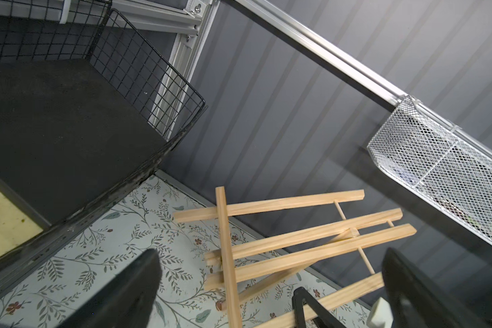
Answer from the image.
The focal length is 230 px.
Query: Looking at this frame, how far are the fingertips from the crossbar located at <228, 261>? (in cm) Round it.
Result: 17 cm
